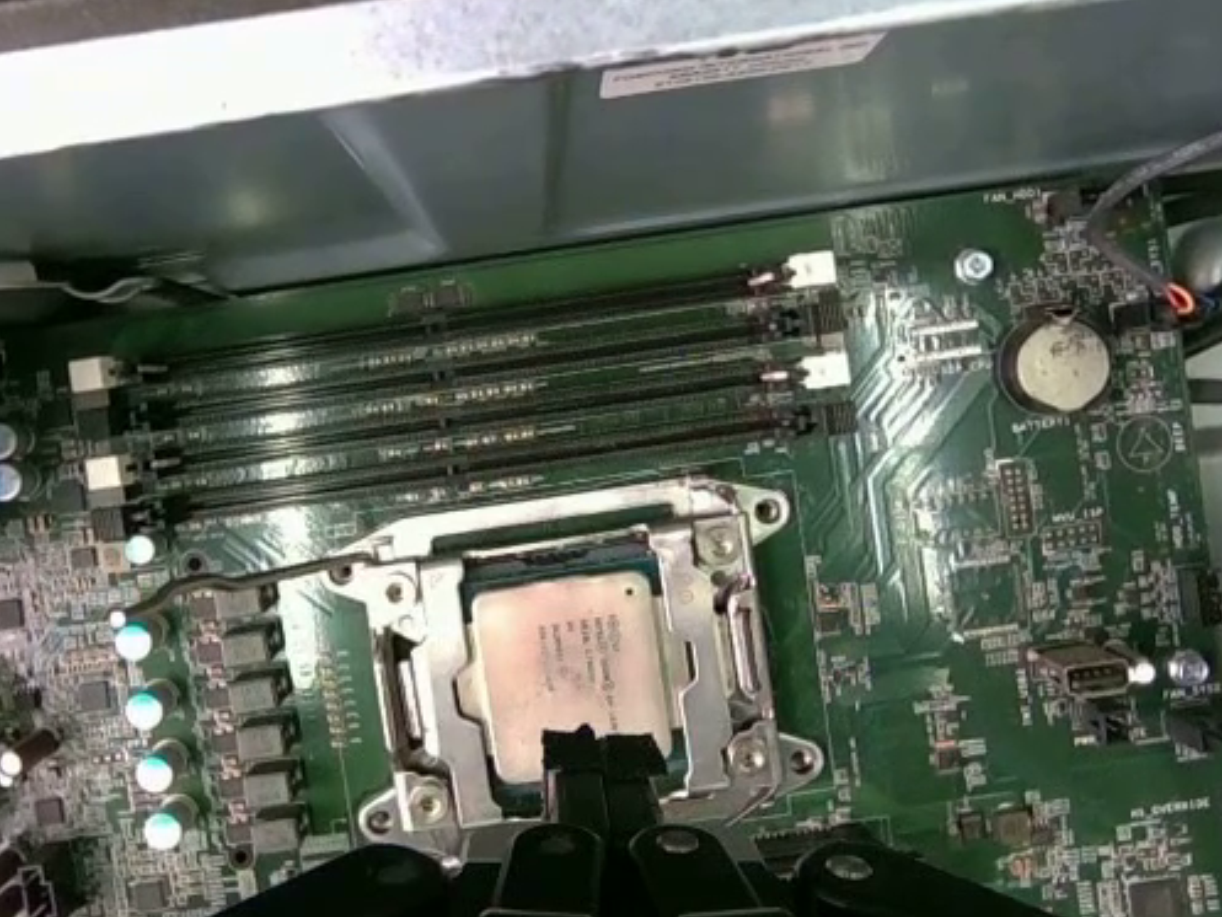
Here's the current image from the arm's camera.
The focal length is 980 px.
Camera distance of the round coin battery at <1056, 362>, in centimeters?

20.6 centimeters.

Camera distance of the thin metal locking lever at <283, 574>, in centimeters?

21.1 centimeters.

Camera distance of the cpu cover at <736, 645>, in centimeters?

20.7 centimeters.

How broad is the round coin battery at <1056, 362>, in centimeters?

2.3 centimeters.

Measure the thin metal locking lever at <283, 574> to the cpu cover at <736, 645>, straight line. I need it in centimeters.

9.8 centimeters.

